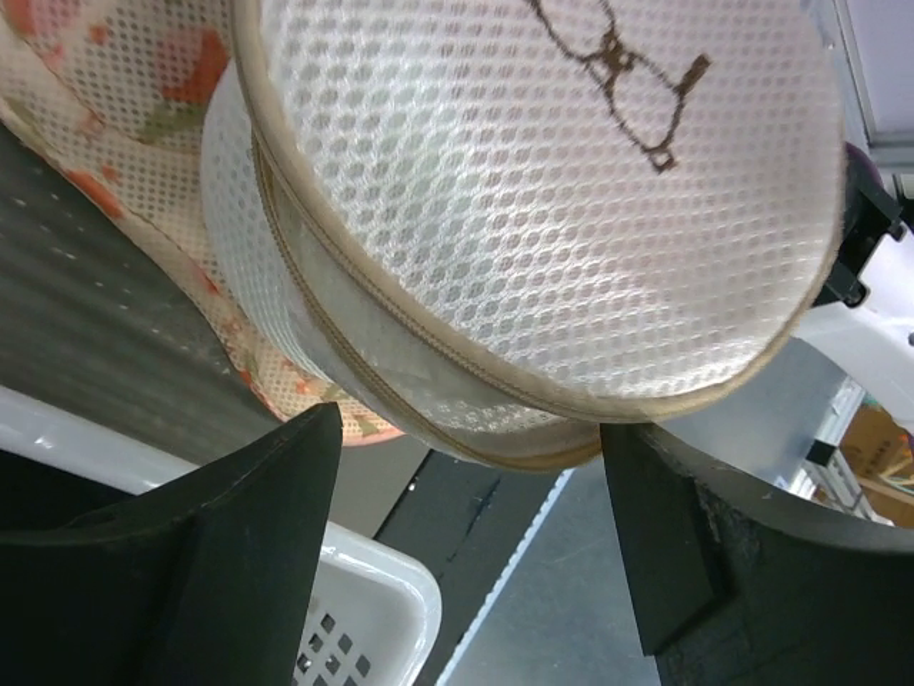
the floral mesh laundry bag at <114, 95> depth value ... 18.8 cm
